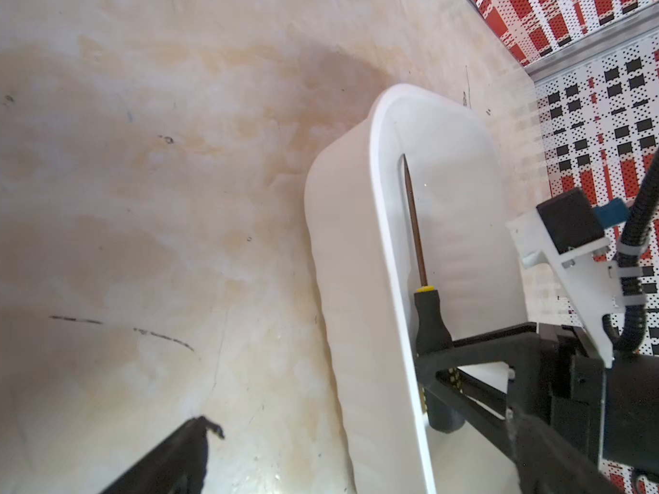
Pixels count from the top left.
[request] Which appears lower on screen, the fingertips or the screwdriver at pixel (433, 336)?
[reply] The fingertips
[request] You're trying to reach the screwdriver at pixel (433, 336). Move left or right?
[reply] right
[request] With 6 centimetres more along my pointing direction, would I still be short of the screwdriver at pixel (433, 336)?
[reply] Yes
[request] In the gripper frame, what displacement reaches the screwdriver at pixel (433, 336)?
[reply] Right by 5.4 centimetres, down by 6.4 centimetres, forward by 11.6 centimetres
